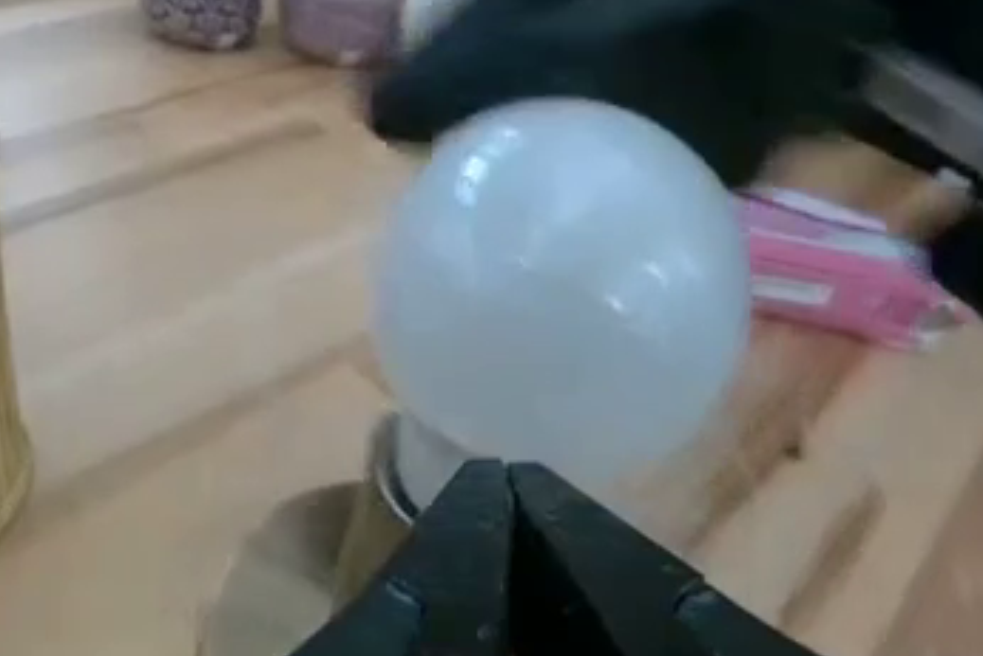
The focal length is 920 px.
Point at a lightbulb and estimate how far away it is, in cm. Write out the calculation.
Position in the image: (561, 268)
Edges: (374, 313), (747, 277)
Size in pixels = sqrt((747 - 374)^2 + (313 - 277)^2) = 375 px
Real size ≈ 5.6 cm
Depth = focal length * real size / size in pixels = 920 * 5.6 / 375 = 13.7 cm
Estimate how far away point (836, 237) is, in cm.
36.5
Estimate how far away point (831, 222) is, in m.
0.38
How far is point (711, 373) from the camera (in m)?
0.13
